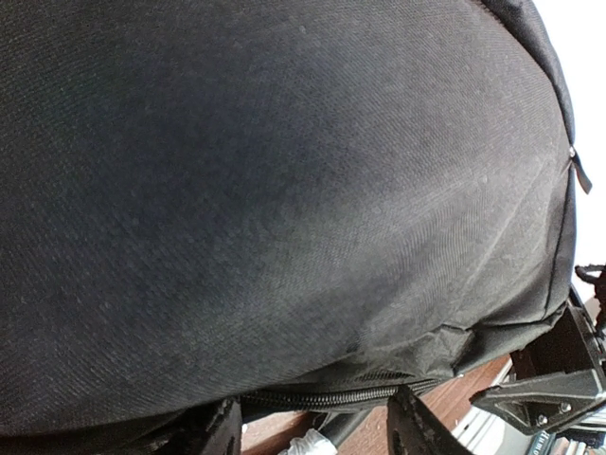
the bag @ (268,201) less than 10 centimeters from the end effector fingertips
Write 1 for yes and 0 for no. 1
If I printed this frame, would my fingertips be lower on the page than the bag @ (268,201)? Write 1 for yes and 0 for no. 1
